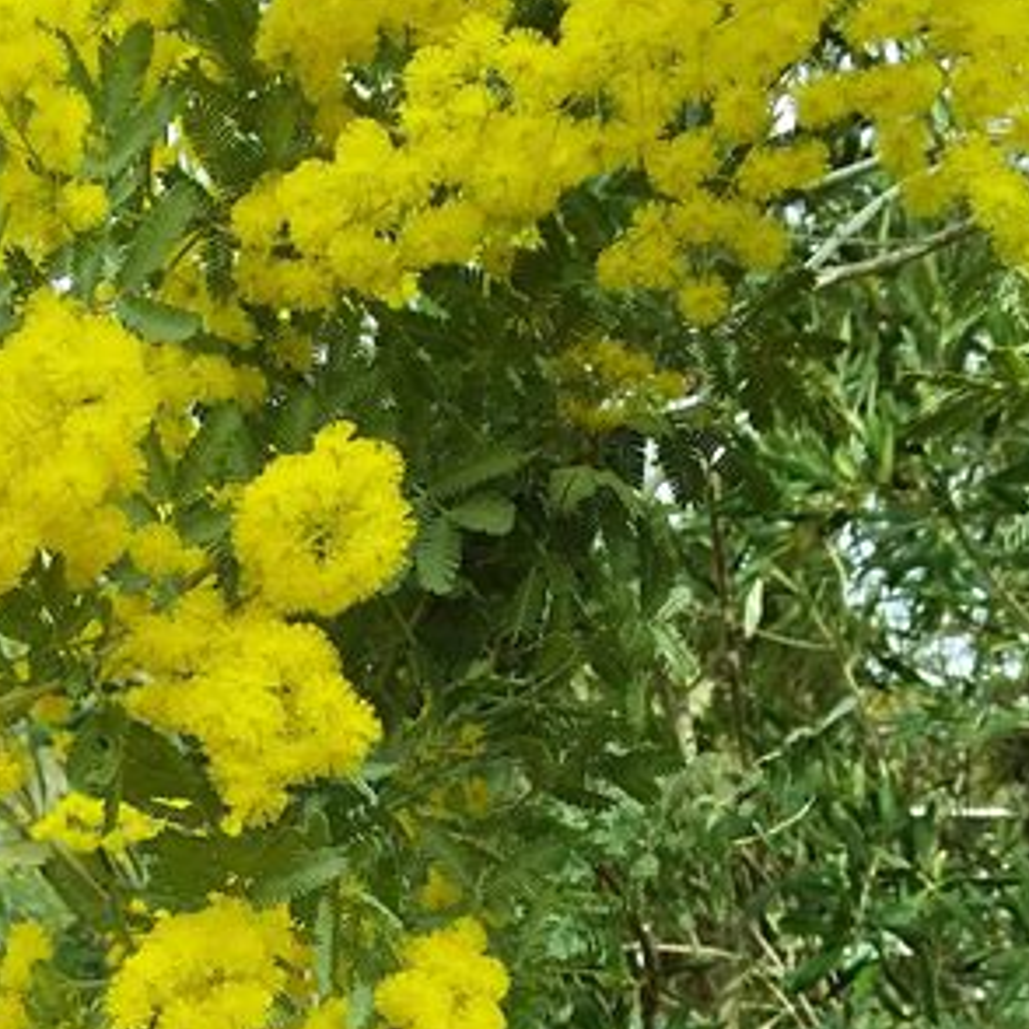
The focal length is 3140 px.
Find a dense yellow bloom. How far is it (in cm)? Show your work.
Position in the image: (204, 978)
Opposite edges: (110, 1027), (292, 925)
Size in the image = √((292 − 110)² + (1027 − 925)²) = 209 px
Real size ≈ 6.9 cm
Depth = focal length × real size / size in the image = 3140 × 6.9 / 209 = 103.7 cm
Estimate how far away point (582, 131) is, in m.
1.087
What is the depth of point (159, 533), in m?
1.037
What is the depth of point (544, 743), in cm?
119.1
